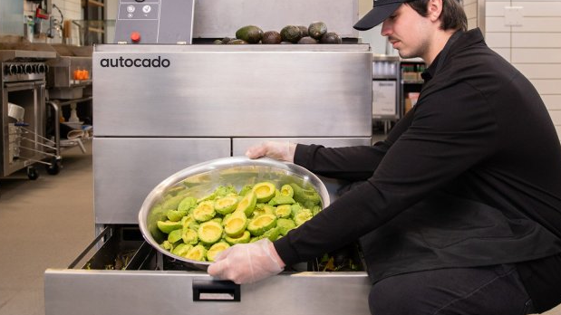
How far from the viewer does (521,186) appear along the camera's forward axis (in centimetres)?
162

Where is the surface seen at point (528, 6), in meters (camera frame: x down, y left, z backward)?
(-1.15, -1.89, -5.56)

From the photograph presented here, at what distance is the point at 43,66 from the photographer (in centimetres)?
579

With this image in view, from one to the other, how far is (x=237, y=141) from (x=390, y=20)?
2.18 ft

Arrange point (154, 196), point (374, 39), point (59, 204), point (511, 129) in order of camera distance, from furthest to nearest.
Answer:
1. point (374, 39)
2. point (59, 204)
3. point (154, 196)
4. point (511, 129)

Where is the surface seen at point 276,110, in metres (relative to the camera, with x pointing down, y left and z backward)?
(-0.14, 0.01, -2.21)

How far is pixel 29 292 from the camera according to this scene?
2.93 metres

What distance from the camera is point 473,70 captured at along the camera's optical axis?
5.20ft

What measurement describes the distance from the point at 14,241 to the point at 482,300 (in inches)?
113

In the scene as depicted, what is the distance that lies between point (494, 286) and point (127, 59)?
1.25 metres

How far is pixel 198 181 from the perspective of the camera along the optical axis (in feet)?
6.94

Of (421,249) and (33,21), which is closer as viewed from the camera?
(421,249)

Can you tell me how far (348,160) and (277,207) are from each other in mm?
277

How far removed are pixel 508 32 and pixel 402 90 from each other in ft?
12.2

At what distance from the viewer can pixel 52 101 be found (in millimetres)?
6052

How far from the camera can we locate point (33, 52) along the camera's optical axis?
17.7 ft

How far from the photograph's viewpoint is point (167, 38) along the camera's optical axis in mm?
2429

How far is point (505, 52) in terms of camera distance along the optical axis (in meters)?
5.62

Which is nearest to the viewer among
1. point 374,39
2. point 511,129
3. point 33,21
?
point 511,129

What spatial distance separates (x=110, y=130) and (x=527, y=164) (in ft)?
4.04

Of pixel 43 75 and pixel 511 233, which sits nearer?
pixel 511 233

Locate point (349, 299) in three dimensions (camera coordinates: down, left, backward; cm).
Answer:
(33, -16, -172)
